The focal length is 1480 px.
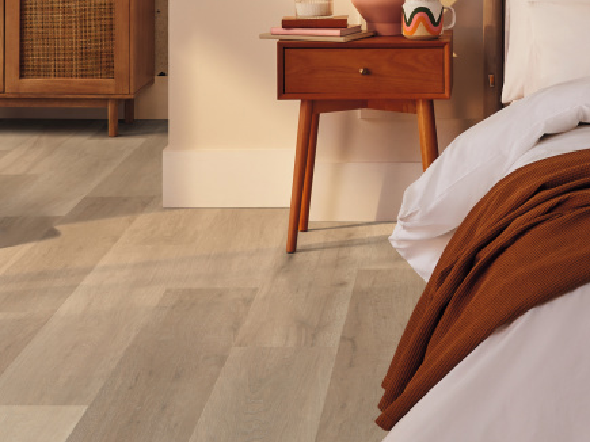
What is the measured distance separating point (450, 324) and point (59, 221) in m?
2.23

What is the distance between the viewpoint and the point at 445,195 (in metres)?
3.42

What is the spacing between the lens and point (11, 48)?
5965 mm

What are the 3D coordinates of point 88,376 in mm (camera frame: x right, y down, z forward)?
(-412, 309, 2944)

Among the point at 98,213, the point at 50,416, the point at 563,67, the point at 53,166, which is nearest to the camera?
the point at 50,416

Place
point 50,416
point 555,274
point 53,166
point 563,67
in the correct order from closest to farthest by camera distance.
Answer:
1. point 555,274
2. point 50,416
3. point 563,67
4. point 53,166

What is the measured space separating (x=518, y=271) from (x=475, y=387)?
0.23 metres

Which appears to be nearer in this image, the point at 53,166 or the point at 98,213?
the point at 98,213

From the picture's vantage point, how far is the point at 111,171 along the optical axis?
5283 mm

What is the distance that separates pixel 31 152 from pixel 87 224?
4.63ft

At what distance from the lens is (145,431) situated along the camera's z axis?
2619 mm

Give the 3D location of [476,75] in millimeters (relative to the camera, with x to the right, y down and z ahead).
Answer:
(550, -443, 4496)

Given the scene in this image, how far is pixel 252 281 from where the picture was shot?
3734mm

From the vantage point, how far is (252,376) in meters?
2.95

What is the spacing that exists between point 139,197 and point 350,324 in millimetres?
1626

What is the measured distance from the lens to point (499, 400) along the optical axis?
2.15 m

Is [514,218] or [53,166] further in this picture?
[53,166]

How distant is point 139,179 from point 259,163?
65cm

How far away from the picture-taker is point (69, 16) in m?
5.97

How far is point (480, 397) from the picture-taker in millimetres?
2159

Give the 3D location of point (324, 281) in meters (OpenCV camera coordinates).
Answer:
(0.07, 0.15, 3.74)

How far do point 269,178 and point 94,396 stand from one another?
1899mm
